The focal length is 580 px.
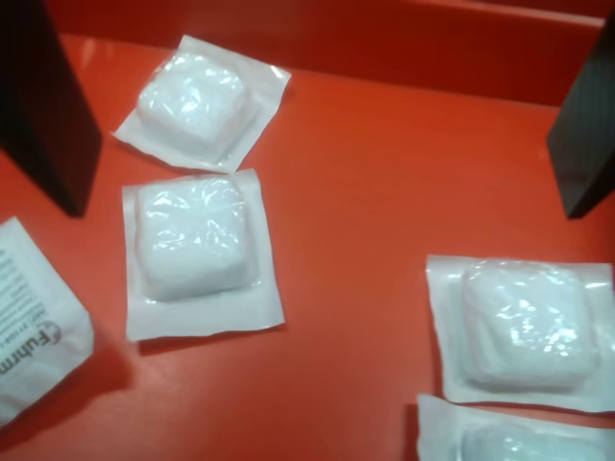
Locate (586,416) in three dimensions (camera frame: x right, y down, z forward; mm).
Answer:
(120, 83, 254)

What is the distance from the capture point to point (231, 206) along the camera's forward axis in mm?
275

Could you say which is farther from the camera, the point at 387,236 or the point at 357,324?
the point at 387,236

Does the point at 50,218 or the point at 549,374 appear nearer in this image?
the point at 549,374

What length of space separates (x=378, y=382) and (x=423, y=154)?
0.133 meters

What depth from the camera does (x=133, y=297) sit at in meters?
0.276

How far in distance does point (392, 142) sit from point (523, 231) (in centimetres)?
8.5

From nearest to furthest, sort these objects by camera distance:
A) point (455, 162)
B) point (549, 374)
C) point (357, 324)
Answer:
1. point (549, 374)
2. point (357, 324)
3. point (455, 162)

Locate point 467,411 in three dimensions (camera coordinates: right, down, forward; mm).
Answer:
(67, 79, 249)

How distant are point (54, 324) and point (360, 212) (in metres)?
0.154

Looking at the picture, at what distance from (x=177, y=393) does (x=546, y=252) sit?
191mm

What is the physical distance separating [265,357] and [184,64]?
6.36 inches

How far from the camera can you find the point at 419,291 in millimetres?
284

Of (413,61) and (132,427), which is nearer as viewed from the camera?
(132,427)

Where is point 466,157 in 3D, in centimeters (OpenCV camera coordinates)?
(8.8, -3.7, 32.7)

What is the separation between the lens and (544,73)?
33.0 cm

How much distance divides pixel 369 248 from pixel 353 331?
4.6cm

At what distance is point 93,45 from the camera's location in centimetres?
36.6

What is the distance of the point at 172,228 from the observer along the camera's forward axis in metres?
0.266

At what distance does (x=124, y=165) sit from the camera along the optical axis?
31.9cm

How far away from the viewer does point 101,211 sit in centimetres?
30.4

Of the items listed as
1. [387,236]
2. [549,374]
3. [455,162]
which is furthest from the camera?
[455,162]

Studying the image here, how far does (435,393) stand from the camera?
25.9cm
